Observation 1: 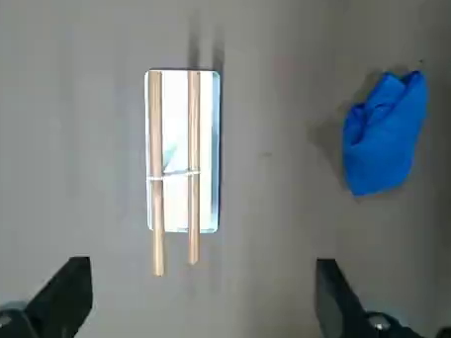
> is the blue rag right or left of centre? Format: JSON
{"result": "right"}
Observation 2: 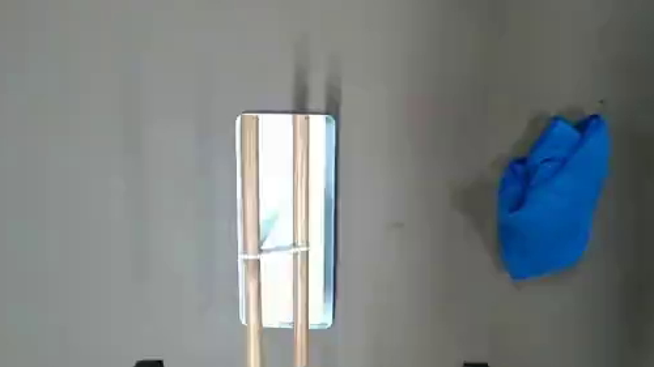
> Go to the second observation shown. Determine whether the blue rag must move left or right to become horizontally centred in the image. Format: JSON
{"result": "left"}
